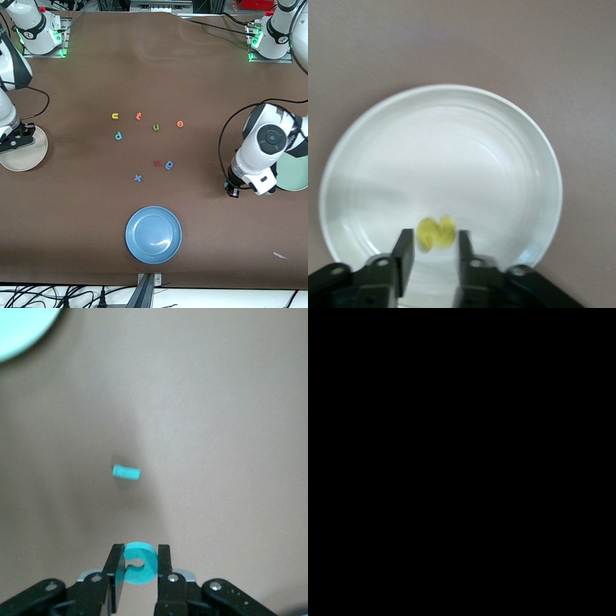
The image puts the blurred yellow letter @ [437, 234] at a depth of 0.217 metres.
The spot at pixel [392, 135] appears at a camera distance of 0.197 metres.
Given the beige plate @ [375, 167] and the spot at pixel [602, 270], the farther one from the lens is the spot at pixel [602, 270].
In camera coordinates, the spot at pixel [612, 264] has a depth of 0.274 metres.
The z-distance from the camera to the spot at pixel [595, 79] is 0.230 metres.
